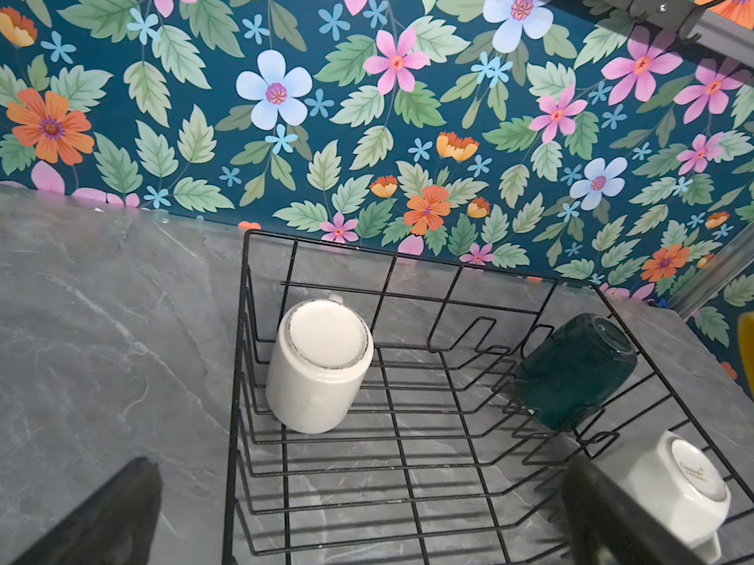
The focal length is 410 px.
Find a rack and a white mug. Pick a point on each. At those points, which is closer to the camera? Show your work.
Rack: pixel (404, 508), depth ≈ 36.5 cm
White mug: pixel (322, 353), depth ≈ 33.1 cm
Depths: 33.1 < 36.5
Closer: white mug
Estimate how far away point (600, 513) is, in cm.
7.8
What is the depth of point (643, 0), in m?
0.435
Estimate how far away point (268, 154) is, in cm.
53.7
